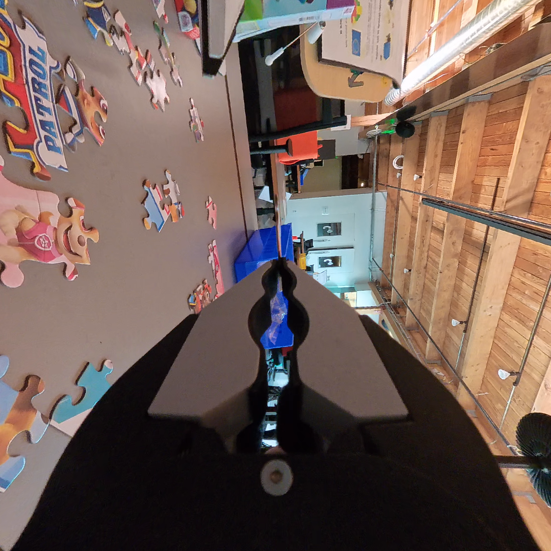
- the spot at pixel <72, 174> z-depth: 17.9 centimeters
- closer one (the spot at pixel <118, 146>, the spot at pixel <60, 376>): the spot at pixel <60, 376>
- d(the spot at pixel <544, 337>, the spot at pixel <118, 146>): 427.4 centimeters
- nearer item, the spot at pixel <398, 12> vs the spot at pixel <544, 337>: the spot at pixel <398, 12>
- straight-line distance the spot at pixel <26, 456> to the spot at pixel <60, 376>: 4.0 centimeters
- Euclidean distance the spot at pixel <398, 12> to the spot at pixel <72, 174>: 62.8 centimeters
